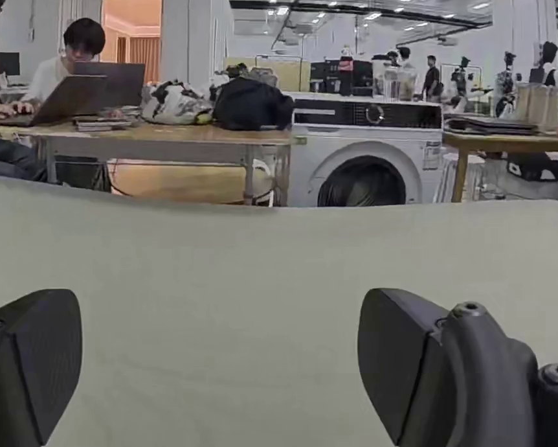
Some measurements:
Give me the depth of the spot at column 222, row 218.
87.6 centimeters

Distance of the spot at column 182, row 401 from the lens?
34.8 centimeters

which is nearer, the spot at column 520, row 123 or the spot at column 120, row 372
The spot at column 120, row 372

Is the spot at column 164, row 113 nearer the camera than the spot at column 33, row 271 is? Return a boolean.
False

I want to know how far the spot at column 502, row 94 is from the camera.
453.2 centimeters

